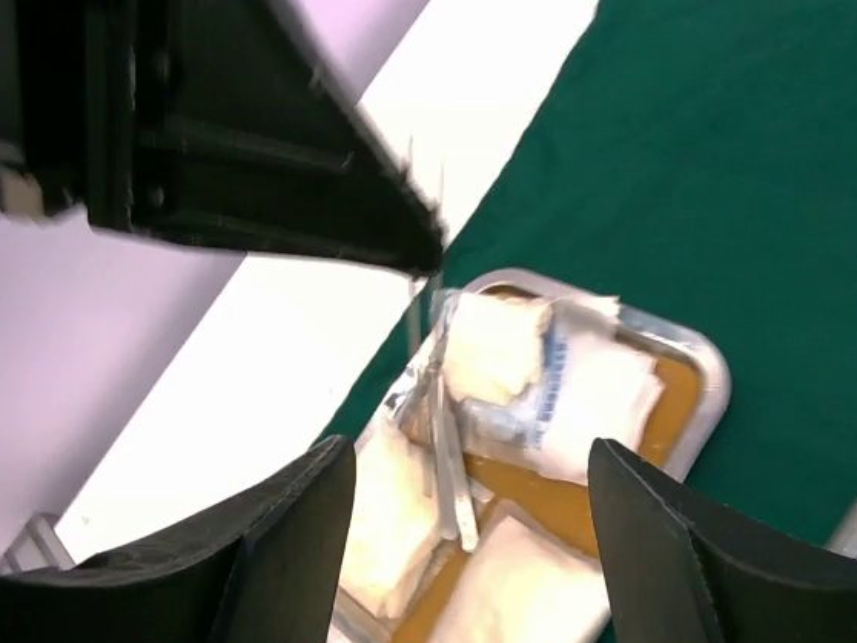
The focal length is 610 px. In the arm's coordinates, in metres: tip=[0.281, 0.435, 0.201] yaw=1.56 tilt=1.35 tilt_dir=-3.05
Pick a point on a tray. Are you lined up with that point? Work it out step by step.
Tray: pixel (691, 367)
Where the gripper would land if lowered straight down: (632, 557)
Error right in the picture ≈ 0.045 m
Error up in the picture ≈ 0.096 m
Picture right, in the arm's axes = (cos(yaw), sin(yaw)) = (cos(1.56), sin(1.56)) = (0.011, 1.000)
Picture up, in the arm's axes = (-sin(yaw), cos(yaw)) = (-1.000, 0.011)
Move = error right * picture right + error up * picture up = 0.045 * (0.011, 1.000) + 0.096 * (-1.000, 0.011) = (-0.096, 0.046) m
Target = tip + move = (0.281, 0.435) + (-0.096, 0.046) = (0.185, 0.481) m
Distance to move = sqrt((-0.096)^2 + 0.046^2) = 0.106 m
Lined up (within 0.02 m)? 0.106 >= 0.02, so no
